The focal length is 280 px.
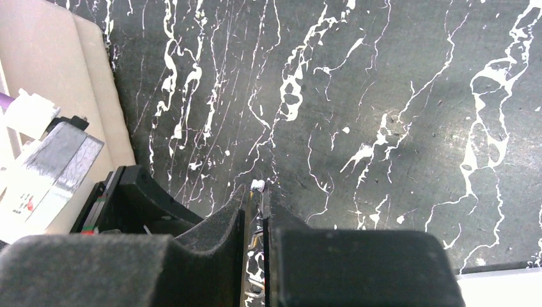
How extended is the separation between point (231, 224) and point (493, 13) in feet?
0.769

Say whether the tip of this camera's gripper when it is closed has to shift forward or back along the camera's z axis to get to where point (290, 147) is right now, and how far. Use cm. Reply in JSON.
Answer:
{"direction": "forward", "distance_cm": 13.0}

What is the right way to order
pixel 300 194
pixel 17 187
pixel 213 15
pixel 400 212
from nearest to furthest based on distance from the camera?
pixel 17 187, pixel 400 212, pixel 300 194, pixel 213 15

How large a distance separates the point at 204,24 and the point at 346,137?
204 millimetres

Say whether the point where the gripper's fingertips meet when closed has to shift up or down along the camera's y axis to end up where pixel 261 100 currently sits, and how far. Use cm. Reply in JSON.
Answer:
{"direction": "up", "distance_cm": 7.5}

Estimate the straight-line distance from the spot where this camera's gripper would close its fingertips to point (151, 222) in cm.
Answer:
10.4

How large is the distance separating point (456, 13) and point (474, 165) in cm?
11.4

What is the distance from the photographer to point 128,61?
0.380 metres

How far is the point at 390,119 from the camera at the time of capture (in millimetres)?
233

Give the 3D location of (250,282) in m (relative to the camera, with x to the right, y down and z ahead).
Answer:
(-0.025, 0.147, 0.323)

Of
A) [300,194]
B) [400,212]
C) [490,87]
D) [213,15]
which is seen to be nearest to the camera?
[490,87]

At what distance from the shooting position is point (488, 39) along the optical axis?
19.6 centimetres

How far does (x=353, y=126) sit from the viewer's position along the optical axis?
0.248m

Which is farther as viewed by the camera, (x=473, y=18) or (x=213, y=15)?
(x=213, y=15)

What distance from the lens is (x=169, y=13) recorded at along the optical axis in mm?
335

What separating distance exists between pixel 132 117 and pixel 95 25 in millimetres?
140

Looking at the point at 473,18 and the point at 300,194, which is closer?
the point at 473,18

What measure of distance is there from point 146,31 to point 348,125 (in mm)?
287

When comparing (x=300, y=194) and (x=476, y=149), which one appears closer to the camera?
(x=476, y=149)

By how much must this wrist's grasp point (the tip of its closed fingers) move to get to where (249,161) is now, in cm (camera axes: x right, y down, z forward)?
(-1.6, -1.2, 15.5)

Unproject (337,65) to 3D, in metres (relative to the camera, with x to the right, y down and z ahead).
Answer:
(0.059, -0.082, 0.248)

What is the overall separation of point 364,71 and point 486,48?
0.279 ft

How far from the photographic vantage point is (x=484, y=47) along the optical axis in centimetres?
19.8

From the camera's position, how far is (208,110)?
32.3 cm

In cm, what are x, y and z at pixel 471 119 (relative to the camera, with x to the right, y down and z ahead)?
(15.0, -2.7, 20.6)

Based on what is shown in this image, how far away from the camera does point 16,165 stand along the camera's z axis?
4.91 inches

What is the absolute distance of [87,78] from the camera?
1.149 ft
